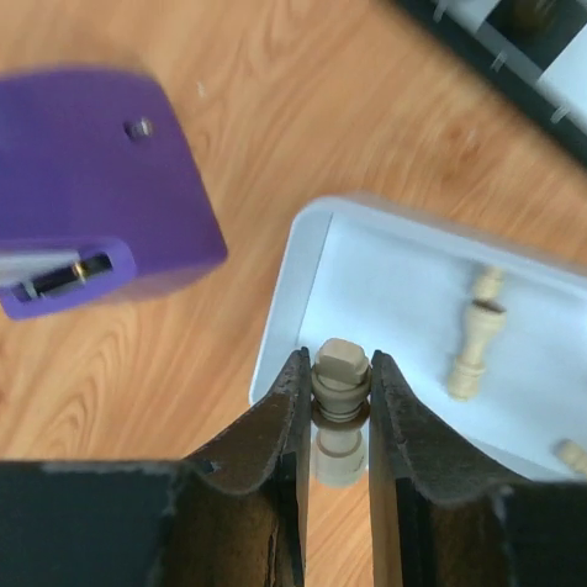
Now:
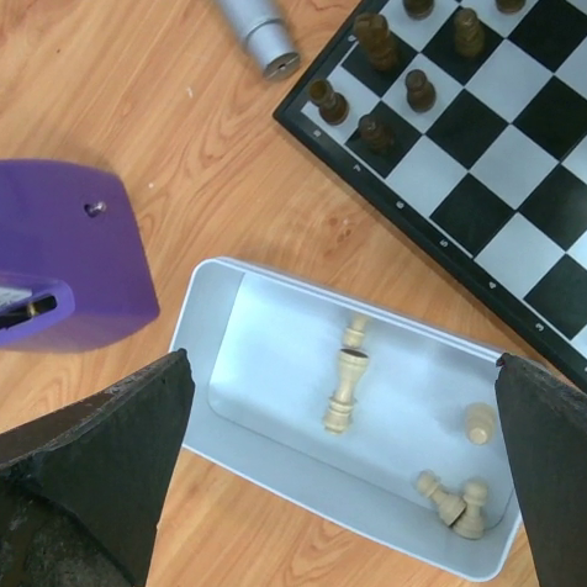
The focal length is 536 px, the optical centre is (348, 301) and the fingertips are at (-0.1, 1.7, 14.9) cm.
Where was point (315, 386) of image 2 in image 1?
[433, 341]
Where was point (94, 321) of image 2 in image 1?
[155, 276]
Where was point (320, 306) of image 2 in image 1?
[442, 252]
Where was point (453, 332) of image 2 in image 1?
out of view
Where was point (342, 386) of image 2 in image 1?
[471, 346]
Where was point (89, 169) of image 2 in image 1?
[118, 73]
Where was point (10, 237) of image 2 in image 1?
[36, 187]
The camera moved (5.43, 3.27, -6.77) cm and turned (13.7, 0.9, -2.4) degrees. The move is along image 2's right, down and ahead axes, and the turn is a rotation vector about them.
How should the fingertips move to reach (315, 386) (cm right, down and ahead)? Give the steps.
Match in image 1: (433, 341)
Lens distortion: small
Without the rotation = (433, 341) rotated by (-13.7, -0.9, 2.4) degrees = (424, 478)
Parallax in x = 424 - 315 = 109 px
Pixels from centre = 424 - 348 = 76 px
Depth = (focal length * move right - pixels from centre * move ahead) / parallax = (536 * 5.43 - 76 * (-6.77)) / 109 = (2910.48 - (-514.52)) / 109 = 3425 / 109 = 31.4 cm
Right of the camera = (x - centre x) * depth / focal length = (315 - 348) * 31.4 / 536 = -1.9 cm
Down from the camera = (y - centre y) * depth / focal length = (386 - 301) * 31.4 / 536 = 5.0 cm
Offset = (right, down, depth) - fingertips = (-1.9, 5.0, 31.4) - (-0.1, 1.7, 14.9) = (-1.8, 3.3, 16.5) cm
Is that point where the fingertips would close? no
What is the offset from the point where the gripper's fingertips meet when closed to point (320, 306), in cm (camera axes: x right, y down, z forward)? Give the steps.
Match in image 1: (442, 252)
Lens distortion: small
Without the rotation = (442, 252) rotated by (-13.7, -0.9, 2.4) degrees = (433, 385)
Parallax in x = 433 - 320 = 113 px
Pixels from centre = 433 - 348 = 85 px
Depth = (focal length * move right - pixels from centre * move ahead) / parallax = (536 * 5.43 - 85 * (-6.77)) / 113 = (2910.48 - (-575.45)) / 113 = 3485.93 / 113 = 30.8 cm
Right of the camera = (x - centre x) * depth / focal length = (320 - 348) * 30.8 / 536 = -1.6 cm
Down from the camera = (y - centre y) * depth / focal length = (306 - 301) * 30.8 / 536 = 0.3 cm
Offset = (right, down, depth) - fingertips = (-1.6, 0.3, 30.8) - (-0.1, 1.7, 14.9) = (-1.5, -1.4, 15.9) cm
Is that point where the fingertips would close? no
